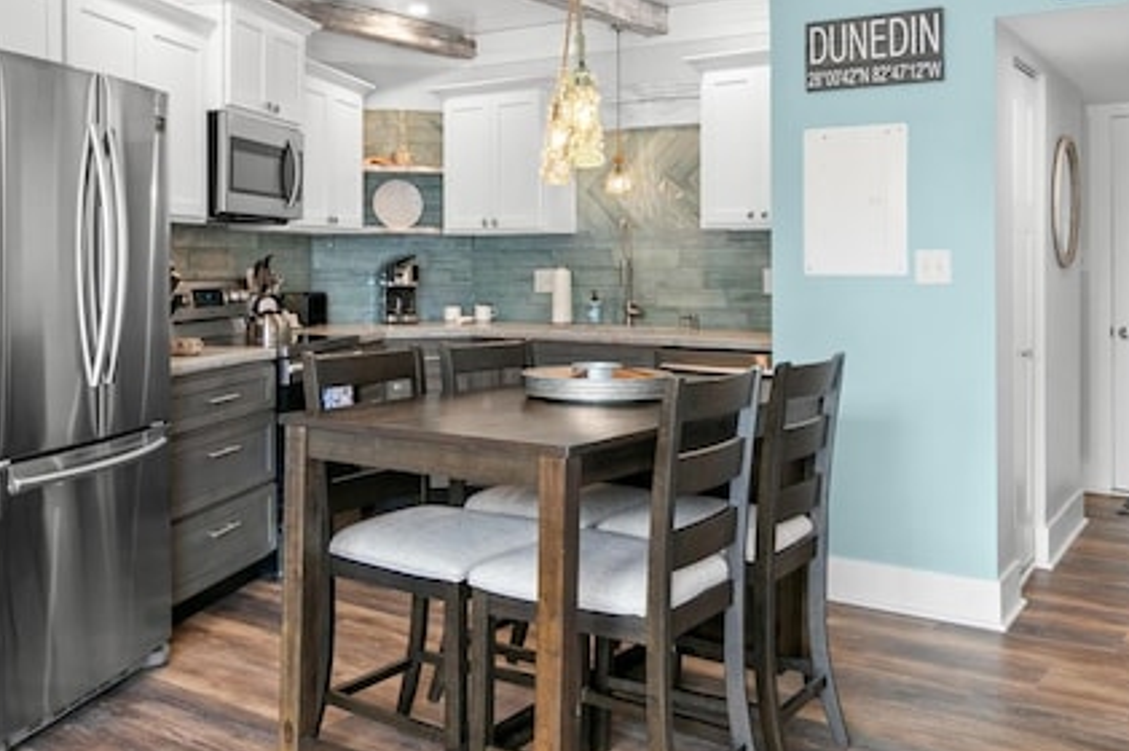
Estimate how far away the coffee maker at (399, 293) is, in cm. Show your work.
Edge pixels: (400, 255), (400, 324)
Actual size ≈ 38.6 cm
Apparent size = 324 - 255 = 69 px
Focal length ≈ 1130 px
Depth = focal length × actual size / apparent size = 1130 × 38.6 / 69 = 632.1 cm
